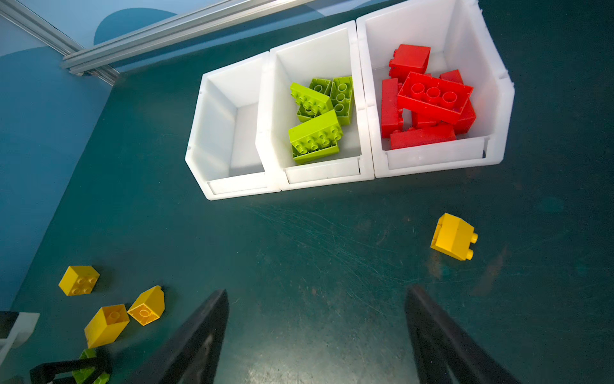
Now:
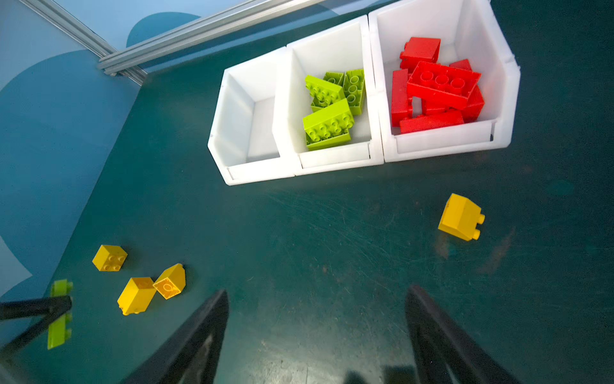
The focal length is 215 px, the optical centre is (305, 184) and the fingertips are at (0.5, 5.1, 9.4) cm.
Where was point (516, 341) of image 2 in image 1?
[511, 365]
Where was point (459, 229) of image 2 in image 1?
[453, 250]
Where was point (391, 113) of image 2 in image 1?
[381, 126]
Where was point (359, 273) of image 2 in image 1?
[350, 294]
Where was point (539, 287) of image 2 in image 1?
[532, 308]
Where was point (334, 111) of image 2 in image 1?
[321, 123]
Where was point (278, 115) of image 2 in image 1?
[261, 126]
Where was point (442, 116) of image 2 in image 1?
[433, 129]
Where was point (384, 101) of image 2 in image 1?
[374, 115]
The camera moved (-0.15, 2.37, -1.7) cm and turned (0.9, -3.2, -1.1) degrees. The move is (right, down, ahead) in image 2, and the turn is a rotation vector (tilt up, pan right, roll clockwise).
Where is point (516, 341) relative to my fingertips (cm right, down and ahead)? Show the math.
Same point in image 1: (511, 365)
Lens distortion: small
Corrected for the turn = (511, 365) rotated by (-0.9, 3.2, 1.1) degrees = (535, 386)
Parallax in y = 386 - 341 = 45 px
Pixels from centre = 386 - 184 = 202 px
Depth = (focal length · move down - pixels from centre · move ahead) / parallax = (215 · 2.37 - 202 · (-1.7)) / 45 = (509.55 - (-343.4)) / 45 = 852.95 / 45 = 19.0 cm
Right of the camera ≈ 18.6 cm
Down from the camera ≈ 13.0 cm
From the fingertips = (right, down, depth) - fingertips = (18.6, 13.0, 19.0) - (0.5, 5.1, 9.4) = (18.1, 7.9, 9.6) cm
Between the fingers? no
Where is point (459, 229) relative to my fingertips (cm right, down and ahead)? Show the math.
Same point in image 1: (453, 250)
Lens distortion: small
Corrected for the turn = (453, 250) rotated by (-0.9, 3.2, 1.1) degrees = (471, 260)
Parallax in y = 260 - 229 = 31 px
Pixels from centre = 260 - 184 = 76 px
Depth = (focal length · move down - pixels from centre · move ahead) / parallax = (215 · 2.37 - 76 · (-1.7)) / 31 = (509.55 - (-129.2)) / 31 = 638.75 / 31 = 20.6 cm
Right of the camera ≈ 14.7 cm
Down from the camera ≈ 4.0 cm
From the fingertips = (right, down, depth) - fingertips = (14.7, 4.0, 20.6) - (0.5, 5.1, 9.4) = (14.2, -1.1, 11.2) cm
Between the fingers? no
